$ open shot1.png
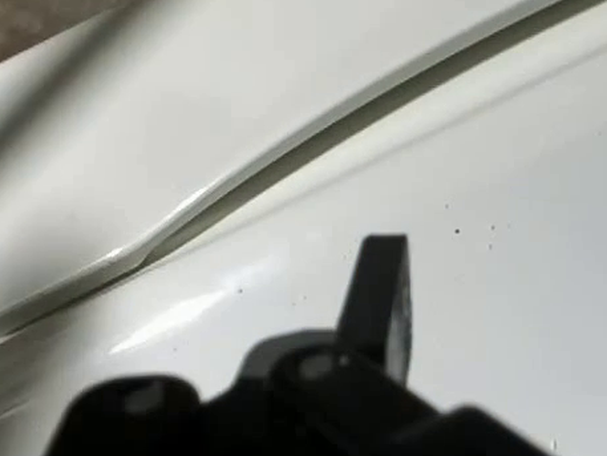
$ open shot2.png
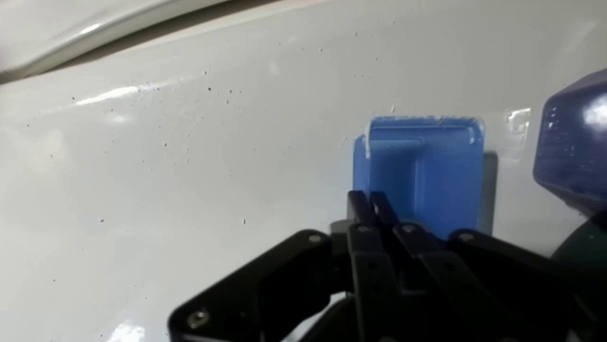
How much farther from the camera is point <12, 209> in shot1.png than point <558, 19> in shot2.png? 208 mm
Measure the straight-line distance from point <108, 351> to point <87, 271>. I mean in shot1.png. 33 mm
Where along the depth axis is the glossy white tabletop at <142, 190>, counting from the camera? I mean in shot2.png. 223 mm
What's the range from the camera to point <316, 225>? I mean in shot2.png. 225 mm
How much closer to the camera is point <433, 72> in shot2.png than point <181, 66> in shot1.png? 206 mm
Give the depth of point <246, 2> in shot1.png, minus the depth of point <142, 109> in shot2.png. 206 mm
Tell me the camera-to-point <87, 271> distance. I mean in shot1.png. 402 mm
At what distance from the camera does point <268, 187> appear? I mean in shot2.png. 224 mm
